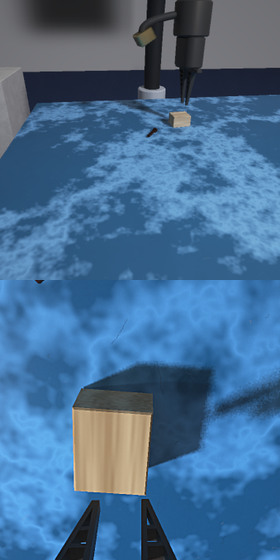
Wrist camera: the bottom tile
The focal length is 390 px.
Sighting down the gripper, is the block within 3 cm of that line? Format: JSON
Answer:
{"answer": true}
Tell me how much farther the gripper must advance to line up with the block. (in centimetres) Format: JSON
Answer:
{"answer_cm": 2.1}
